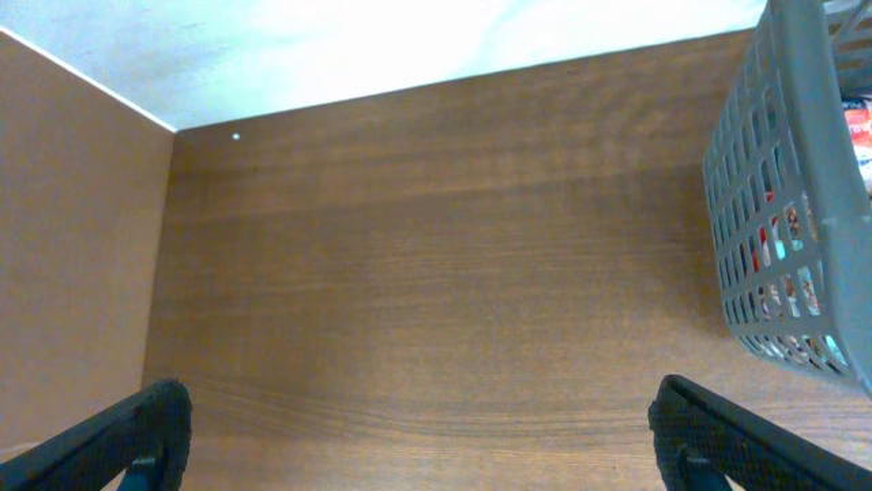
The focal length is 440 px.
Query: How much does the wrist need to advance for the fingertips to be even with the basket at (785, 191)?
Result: 13.6 cm
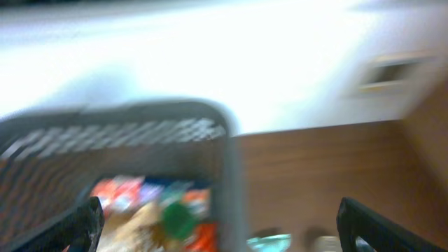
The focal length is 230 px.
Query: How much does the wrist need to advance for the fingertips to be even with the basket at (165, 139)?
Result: 34.4 cm
